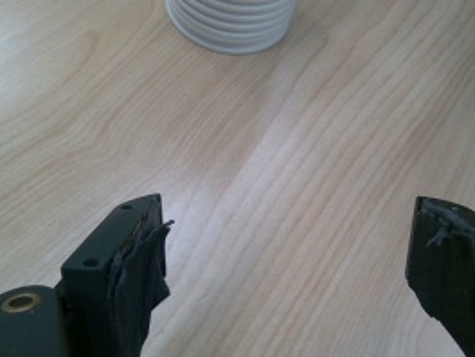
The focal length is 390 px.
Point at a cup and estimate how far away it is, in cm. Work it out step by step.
Position in the image: (231, 26)
Edges: (175, 27), (288, 27)
Apparent size = 288 - 175 = 113 px
Actual size ≈ 6.2 cm
Distance = focal length × actual size / apparent size = 390 × 6.2 / 113 = 21.4 cm
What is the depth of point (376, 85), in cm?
22.2
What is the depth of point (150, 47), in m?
0.206
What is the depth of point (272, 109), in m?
0.203
